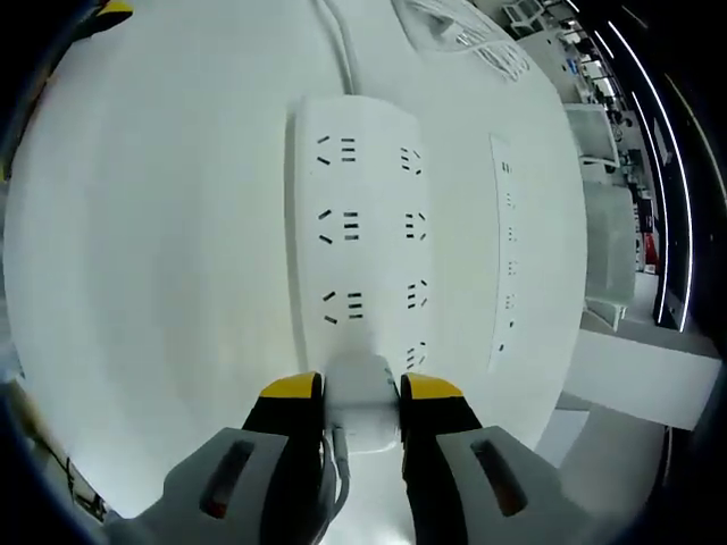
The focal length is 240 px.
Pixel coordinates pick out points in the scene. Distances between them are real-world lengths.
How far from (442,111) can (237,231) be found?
0.707 feet

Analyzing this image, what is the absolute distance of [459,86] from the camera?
0.659 ft

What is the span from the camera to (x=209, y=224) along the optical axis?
0.12m

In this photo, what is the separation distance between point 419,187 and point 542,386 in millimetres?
578

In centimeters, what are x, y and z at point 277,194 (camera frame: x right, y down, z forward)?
(-5.3, -4.8, 13.9)

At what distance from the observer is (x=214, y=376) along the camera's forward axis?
5.02 inches

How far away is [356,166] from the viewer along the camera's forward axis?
13.0 centimetres

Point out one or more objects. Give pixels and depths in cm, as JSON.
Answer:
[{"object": "small white charger", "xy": [364, 410], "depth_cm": 8.5}, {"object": "narrow white panel", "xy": [506, 251], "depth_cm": 24.8}, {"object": "strip", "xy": [364, 215], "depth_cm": 13.4}]

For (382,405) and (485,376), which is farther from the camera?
(485,376)

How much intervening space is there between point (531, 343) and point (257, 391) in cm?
40.1

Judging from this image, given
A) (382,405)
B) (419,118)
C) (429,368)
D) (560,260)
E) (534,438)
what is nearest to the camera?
(382,405)

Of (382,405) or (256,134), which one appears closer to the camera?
(382,405)

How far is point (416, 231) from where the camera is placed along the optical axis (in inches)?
5.99

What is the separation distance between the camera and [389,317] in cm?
14.5

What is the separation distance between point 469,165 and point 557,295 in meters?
0.35

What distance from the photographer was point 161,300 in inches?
4.30

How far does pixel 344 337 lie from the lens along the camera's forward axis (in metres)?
0.14

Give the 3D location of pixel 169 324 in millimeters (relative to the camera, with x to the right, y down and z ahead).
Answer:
(-122, 34, 112)
